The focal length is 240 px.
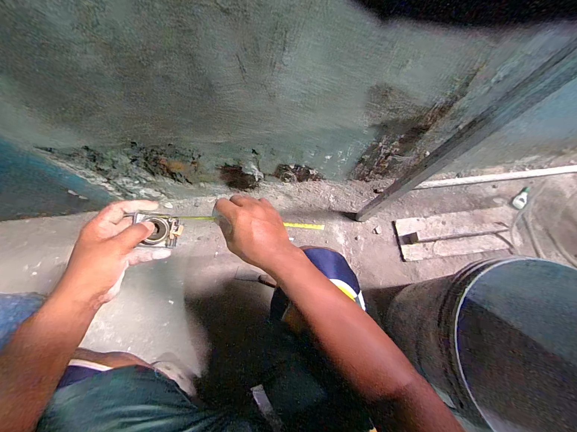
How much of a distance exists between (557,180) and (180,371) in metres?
1.490

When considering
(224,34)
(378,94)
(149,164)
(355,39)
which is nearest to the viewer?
(224,34)

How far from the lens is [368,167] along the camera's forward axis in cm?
77.5

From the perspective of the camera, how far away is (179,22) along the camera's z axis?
0.299m

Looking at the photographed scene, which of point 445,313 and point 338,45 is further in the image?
point 445,313

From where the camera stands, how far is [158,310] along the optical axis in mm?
740

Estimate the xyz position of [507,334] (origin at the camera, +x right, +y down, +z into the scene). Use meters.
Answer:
(0.546, 0.295, 0.609)

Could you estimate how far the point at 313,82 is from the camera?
41.9 cm

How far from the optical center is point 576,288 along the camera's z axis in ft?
1.403

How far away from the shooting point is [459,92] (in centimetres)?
50.1

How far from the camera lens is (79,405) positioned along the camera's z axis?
0.314m

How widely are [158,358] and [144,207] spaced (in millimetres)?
544

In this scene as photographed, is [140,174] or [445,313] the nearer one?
[445,313]

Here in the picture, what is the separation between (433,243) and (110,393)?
89.9 centimetres

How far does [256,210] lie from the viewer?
1.228 feet

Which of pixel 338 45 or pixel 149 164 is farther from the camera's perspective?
pixel 149 164

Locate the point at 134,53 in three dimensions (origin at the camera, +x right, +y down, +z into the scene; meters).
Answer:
(-0.209, -0.220, 0.332)

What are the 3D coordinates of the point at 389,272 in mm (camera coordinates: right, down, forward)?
(334, 187, 810)

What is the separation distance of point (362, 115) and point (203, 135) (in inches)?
13.56

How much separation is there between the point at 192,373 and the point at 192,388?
36 millimetres

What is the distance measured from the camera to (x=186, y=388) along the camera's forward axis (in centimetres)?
64.1

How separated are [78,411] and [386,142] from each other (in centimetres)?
77.1

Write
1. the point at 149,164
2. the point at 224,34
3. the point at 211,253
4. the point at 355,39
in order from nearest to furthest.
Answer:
the point at 224,34 < the point at 355,39 < the point at 149,164 < the point at 211,253
